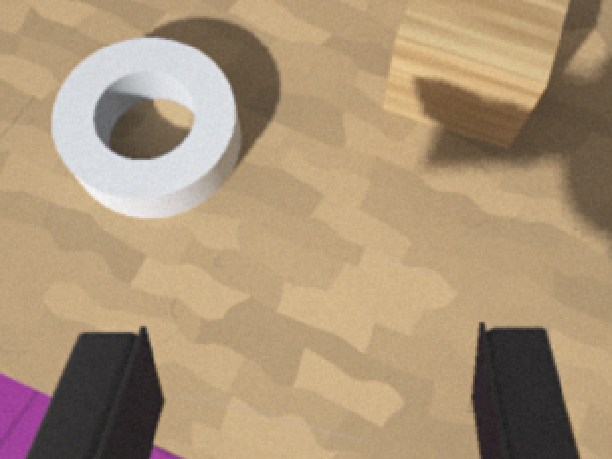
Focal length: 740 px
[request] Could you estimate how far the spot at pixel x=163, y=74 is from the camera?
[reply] ~248 mm
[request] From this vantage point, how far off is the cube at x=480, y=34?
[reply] ~219 mm
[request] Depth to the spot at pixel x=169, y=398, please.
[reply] ~234 mm
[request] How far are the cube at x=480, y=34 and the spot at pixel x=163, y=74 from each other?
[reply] ~104 mm
